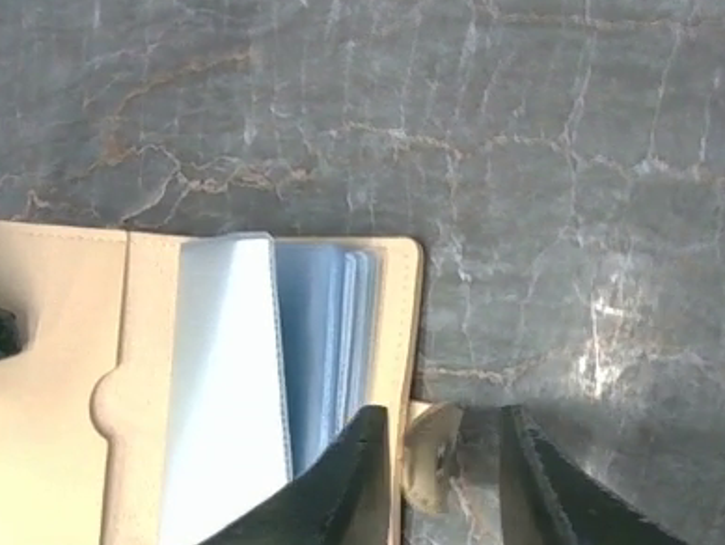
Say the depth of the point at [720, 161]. 164 mm.
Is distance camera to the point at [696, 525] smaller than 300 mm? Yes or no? Yes.
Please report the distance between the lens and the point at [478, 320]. 195 mm.
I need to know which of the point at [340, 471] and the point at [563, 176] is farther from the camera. The point at [563, 176].
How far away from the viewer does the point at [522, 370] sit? 186 mm.
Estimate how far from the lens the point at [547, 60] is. 191 mm.
